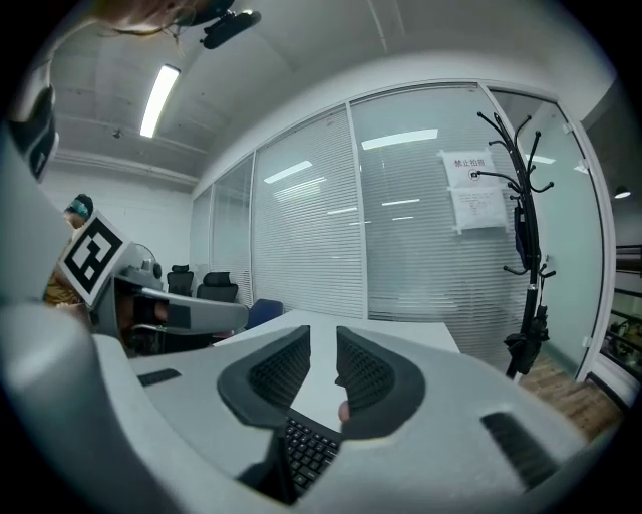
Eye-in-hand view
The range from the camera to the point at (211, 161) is 211.7cm.
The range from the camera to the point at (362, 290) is 86.2cm.
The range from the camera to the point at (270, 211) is 126.9cm.
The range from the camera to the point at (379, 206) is 83.3cm.
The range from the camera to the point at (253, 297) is 134.0cm.
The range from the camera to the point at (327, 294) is 98.4cm.
